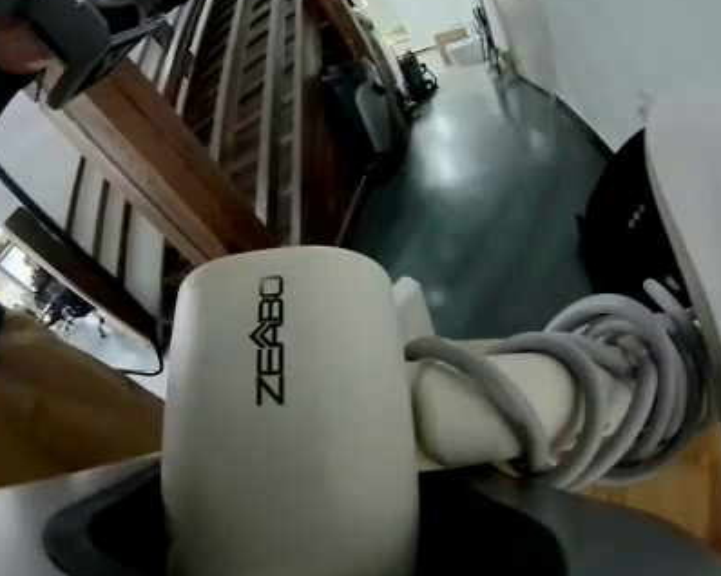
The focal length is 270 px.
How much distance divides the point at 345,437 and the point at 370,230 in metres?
1.377

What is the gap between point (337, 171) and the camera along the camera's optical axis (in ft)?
4.309

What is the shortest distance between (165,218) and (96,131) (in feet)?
0.661

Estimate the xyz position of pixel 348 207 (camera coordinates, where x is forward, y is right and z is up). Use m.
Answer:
(1.366, -0.051, 0.400)

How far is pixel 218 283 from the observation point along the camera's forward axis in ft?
0.241

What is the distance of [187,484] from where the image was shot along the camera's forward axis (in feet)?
0.156

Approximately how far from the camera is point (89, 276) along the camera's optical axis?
116.7 cm

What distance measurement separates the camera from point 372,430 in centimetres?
6.2

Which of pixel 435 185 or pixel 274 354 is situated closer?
pixel 274 354

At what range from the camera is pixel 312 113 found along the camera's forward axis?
117.2cm

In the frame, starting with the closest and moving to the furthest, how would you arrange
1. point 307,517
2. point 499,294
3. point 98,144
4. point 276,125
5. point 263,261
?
point 307,517, point 263,261, point 98,144, point 276,125, point 499,294

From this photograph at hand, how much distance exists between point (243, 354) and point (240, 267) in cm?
2.7

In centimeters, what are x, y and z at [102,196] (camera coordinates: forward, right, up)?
(124.5, -158.0, 66.4)

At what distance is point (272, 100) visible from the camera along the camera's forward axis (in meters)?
0.779

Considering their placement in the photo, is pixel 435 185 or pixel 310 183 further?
pixel 435 185

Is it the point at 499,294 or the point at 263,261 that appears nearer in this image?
the point at 263,261

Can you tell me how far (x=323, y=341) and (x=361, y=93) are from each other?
168.4 cm

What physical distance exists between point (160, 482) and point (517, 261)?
48.93 inches

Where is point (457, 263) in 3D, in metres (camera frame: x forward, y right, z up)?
(1.162, 0.403, 0.105)

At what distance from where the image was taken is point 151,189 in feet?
1.280

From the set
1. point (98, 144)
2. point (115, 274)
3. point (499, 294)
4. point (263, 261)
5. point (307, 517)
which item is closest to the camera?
point (307, 517)

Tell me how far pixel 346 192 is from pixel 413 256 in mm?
463

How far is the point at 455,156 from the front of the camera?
1.600 m
